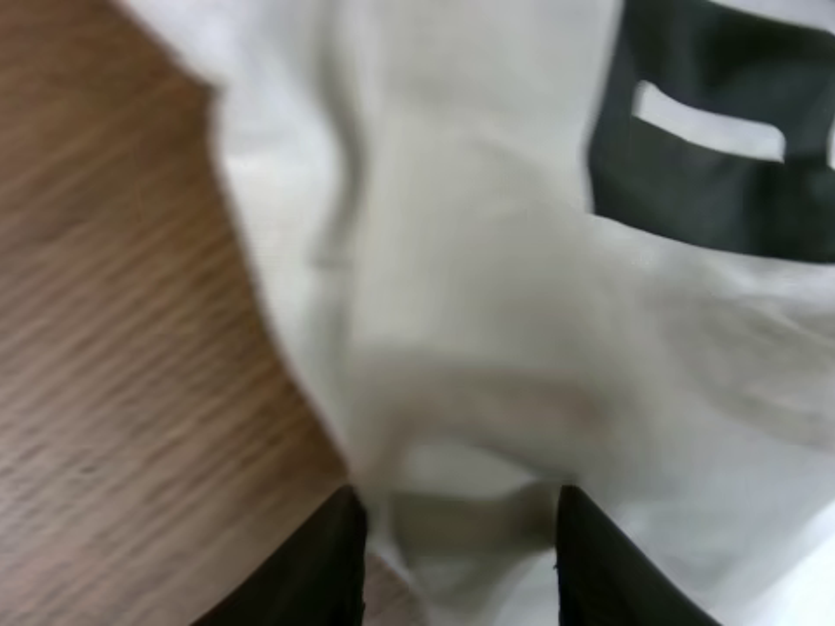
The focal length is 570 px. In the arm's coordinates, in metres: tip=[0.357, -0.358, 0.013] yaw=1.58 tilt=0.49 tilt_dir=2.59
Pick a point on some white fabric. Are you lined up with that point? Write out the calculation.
White fabric: pixel (768, 400)
Going straight down, the gripper lands at: (443, 491)
Gap right in the picture: about 0.065 m
Gap up in the picture: about 0.015 m
Picture right, in the arm's axes = (cos(yaw), sin(yaw)) = (cos(1.58), sin(1.58)) = (-0.009, 1.000)
Picture up, in the arm's axes = (-sin(yaw), cos(yaw)) = (-1.000, -0.009)
Move = gap right * picture right + gap up * picture up = 0.065 * (-0.009, 1.000) + 0.015 * (-1.000, -0.009) = (-0.016, 0.065) m
Target = tip + move = (0.357, -0.358) + (-0.016, 0.065) = (0.341, -0.293) m
Length of the move = sqrt((-0.016)^2 + 0.065^2) = 0.067 m
Lined up (within 0.02 m)? 0.067 >= 0.02, so no
